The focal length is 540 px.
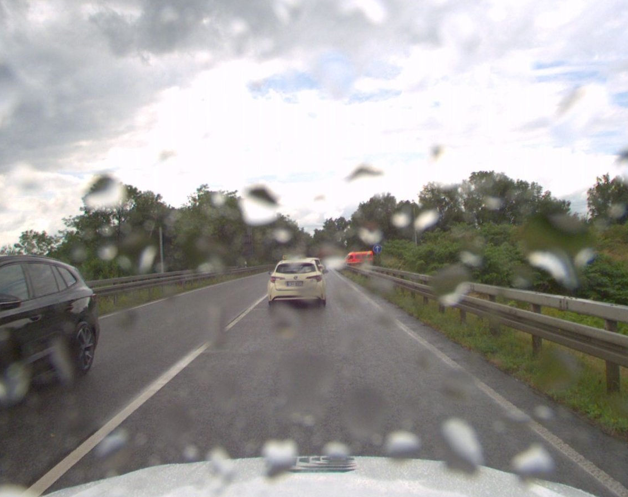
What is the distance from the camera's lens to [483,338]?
881 cm

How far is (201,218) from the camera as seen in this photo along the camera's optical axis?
48627 millimetres

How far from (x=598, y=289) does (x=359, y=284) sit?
13549 millimetres

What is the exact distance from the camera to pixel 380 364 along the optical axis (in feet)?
24.9

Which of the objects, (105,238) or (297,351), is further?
(105,238)

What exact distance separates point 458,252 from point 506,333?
17725 mm

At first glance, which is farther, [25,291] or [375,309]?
[375,309]

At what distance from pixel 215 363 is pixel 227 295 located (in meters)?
13.9

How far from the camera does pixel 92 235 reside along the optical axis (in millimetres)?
69193

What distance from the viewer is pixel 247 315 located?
13.9 meters

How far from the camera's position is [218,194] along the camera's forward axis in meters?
61.9

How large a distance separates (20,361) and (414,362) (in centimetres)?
490

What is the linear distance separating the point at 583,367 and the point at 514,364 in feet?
3.11

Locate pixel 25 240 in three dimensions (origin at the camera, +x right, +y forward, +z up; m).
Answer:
(-32.18, 59.26, 0.80)

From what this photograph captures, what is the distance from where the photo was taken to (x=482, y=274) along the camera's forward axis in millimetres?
26814

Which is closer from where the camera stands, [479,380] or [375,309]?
[479,380]

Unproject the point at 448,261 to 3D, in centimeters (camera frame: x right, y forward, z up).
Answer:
(669, 2741, -66)

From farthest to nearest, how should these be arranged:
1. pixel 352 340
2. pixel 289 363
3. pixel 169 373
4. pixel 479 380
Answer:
1. pixel 352 340
2. pixel 289 363
3. pixel 169 373
4. pixel 479 380

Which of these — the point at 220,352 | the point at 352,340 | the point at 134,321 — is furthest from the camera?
the point at 134,321

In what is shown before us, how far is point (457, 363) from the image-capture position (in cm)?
740

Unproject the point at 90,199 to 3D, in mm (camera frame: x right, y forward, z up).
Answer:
(-26659, 63496, 5704)

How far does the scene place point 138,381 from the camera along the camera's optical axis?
6581mm

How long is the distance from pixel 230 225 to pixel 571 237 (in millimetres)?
36805
